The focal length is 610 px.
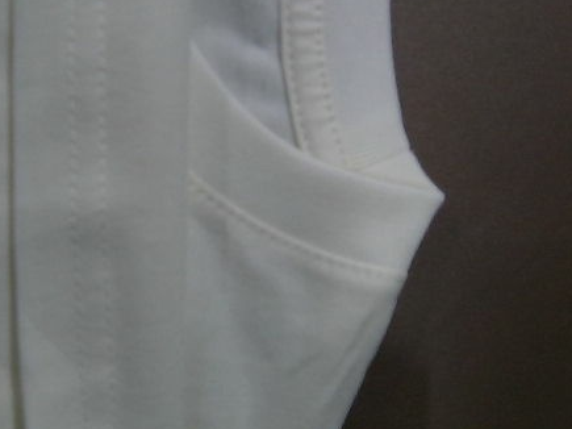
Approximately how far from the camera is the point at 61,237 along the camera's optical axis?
0.130 m

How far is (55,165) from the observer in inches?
5.12

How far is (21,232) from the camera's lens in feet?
0.424

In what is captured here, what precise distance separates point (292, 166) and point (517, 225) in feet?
0.216

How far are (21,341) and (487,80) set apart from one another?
132mm

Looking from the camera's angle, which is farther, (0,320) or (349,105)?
(349,105)

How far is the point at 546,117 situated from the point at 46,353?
141mm

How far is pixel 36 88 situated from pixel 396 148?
0.282ft

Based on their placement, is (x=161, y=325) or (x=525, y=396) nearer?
(x=161, y=325)

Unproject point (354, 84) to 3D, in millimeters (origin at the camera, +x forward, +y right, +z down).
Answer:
(151, 16, -31)

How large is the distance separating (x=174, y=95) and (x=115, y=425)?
76 mm

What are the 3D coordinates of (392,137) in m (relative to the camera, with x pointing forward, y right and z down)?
(0.154, 0.026, -0.019)

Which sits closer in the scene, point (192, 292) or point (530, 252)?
point (192, 292)

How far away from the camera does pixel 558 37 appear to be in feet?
0.557

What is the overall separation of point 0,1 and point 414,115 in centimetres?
10.1

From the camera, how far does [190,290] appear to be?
140 millimetres

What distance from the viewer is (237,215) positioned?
0.143 metres

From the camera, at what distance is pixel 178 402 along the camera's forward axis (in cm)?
13.8

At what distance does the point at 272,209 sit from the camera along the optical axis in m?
0.144

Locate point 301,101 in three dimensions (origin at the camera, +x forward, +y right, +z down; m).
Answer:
(0.147, 0.004, -0.027)

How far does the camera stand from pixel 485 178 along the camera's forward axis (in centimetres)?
16.5
